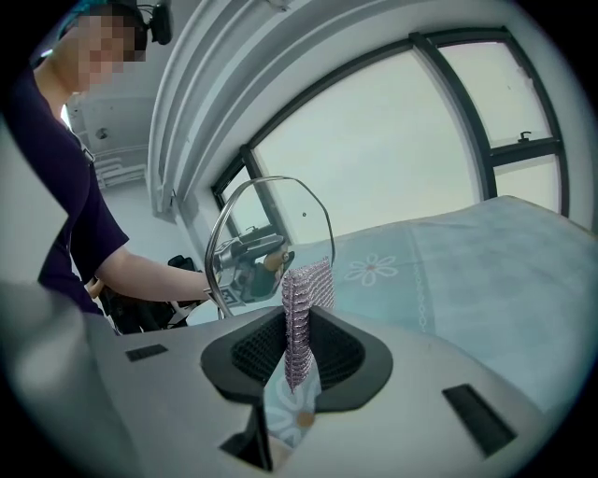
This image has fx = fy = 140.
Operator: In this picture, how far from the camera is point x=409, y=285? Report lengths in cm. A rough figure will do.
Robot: ~24 centimetres
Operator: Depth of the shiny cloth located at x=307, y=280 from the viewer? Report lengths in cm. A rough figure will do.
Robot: ~10 centimetres
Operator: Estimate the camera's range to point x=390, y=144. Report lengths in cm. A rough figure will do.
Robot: ~71 centimetres
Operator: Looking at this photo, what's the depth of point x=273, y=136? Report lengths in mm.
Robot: ~1152 millimetres
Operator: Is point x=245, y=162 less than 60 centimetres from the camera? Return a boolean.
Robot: False
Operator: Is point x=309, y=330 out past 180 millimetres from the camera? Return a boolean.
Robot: False
